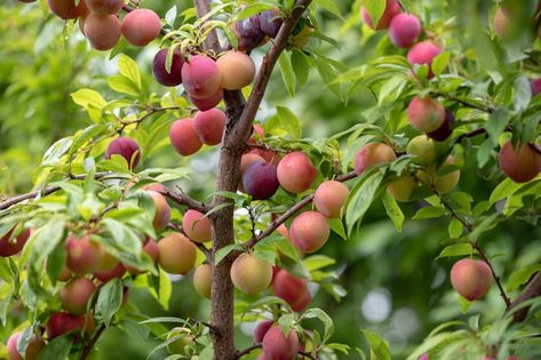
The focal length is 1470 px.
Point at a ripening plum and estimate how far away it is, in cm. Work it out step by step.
Pixel: (201, 77)
Edges: (196, 55), (206, 97)
Size in pixels = sqrt((206 - 196)**2 + (97 - 55)**2) = 43 px
True size ~ 4.4 cm
Distance from the camera = focal length * true size / size in pixels = 1470 * 4.4 / 43 = 150.4 cm
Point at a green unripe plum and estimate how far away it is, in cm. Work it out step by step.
Pixel: (251, 273)
Edges: (233, 263), (268, 285)
Size in pixels = sqrt((268 - 233)**2 + (285 - 263)**2) = 41 px
True size ~ 4.2 cm
Distance from the camera = focal length * true size / size in pixels = 1470 * 4.2 / 41 = 150.6 cm
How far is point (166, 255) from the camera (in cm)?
161.1
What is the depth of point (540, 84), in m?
1.44
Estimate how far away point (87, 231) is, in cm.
129.2
